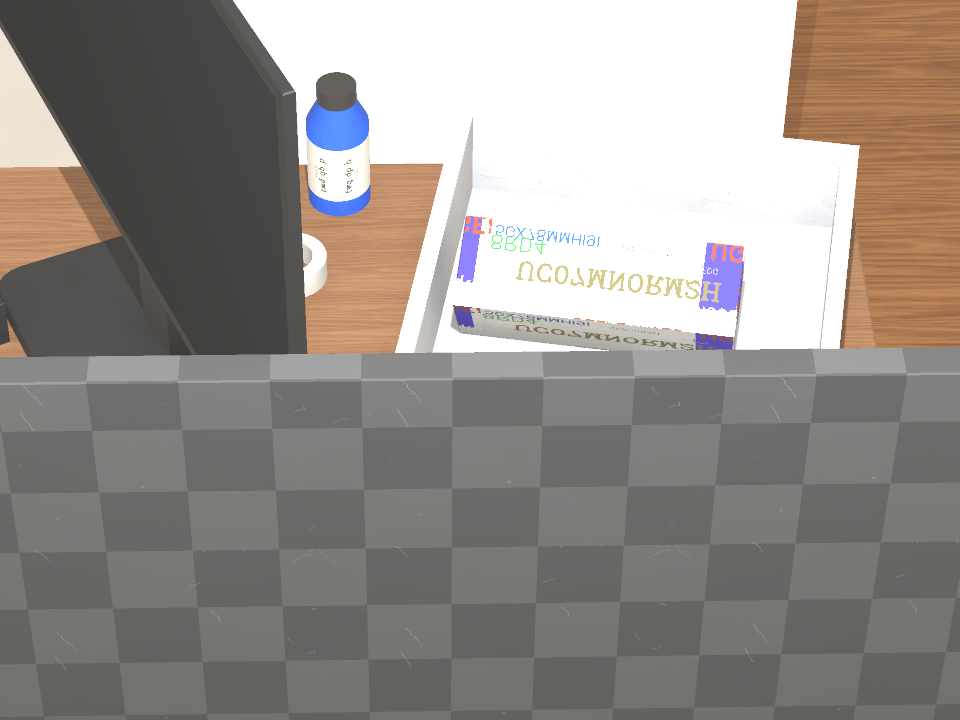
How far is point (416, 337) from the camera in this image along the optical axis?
2.011m

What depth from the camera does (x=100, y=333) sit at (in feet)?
6.906

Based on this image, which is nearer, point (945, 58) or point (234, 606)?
point (234, 606)

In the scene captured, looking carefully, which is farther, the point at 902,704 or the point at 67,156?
the point at 67,156

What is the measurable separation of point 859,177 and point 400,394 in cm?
202.1

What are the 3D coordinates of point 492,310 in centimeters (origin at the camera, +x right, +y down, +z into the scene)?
(0.9, -3.5, 205.3)

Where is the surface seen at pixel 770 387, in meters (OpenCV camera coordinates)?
(0.147, 0.014, 1.476)

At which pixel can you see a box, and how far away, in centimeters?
(596, 287), 205.0 centimeters

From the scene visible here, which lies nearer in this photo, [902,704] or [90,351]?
[902,704]

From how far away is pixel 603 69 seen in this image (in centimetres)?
265.7

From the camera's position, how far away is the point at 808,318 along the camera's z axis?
2134 mm

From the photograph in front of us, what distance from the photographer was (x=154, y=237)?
198.0 cm

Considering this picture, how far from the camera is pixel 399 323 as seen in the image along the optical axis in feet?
6.988

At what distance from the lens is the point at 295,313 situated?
1720 mm

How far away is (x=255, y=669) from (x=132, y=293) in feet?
1.887

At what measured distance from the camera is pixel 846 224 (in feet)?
6.888

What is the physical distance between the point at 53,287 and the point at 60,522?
0.629 m

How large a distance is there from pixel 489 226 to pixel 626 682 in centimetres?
51.7
